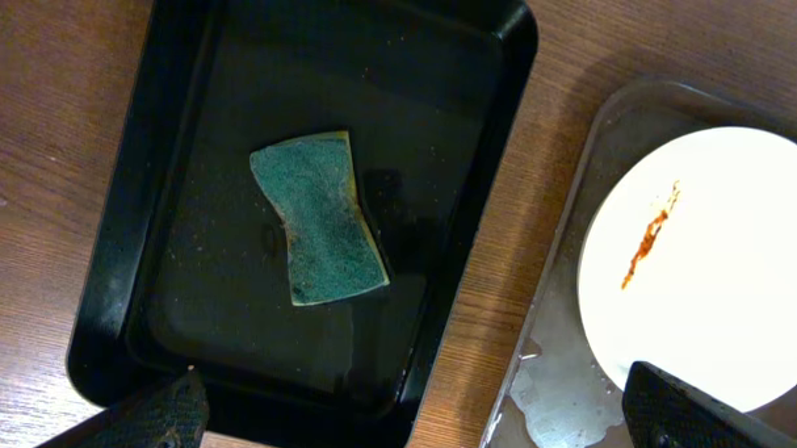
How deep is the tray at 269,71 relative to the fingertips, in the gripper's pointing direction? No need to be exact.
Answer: About 0.20 m.
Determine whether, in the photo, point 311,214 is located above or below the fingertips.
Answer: Above.
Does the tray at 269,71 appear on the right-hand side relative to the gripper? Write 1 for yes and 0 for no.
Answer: 0
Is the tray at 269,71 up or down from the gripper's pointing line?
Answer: Up.
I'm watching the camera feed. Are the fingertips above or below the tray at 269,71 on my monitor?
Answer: Below.
